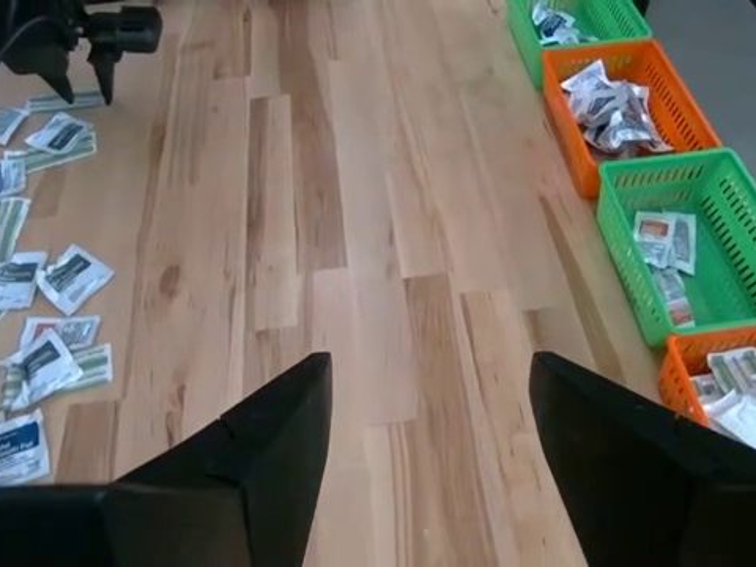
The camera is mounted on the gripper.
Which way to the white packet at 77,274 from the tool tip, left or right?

Pretty sure it's left.

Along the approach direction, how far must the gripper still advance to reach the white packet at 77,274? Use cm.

Around 31.6 centimetres forward.

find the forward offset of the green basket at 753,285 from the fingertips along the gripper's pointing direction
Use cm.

Still 26.8 centimetres.

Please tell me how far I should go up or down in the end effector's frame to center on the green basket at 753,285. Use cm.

Move 8.3 centimetres down.

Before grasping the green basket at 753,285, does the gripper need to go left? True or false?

false

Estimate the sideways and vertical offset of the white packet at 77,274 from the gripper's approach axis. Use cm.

You'd move 28.2 centimetres left and 9.1 centimetres down.

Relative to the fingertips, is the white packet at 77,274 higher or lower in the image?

In the image, the white packet at 77,274 appears higher than the fingertips.

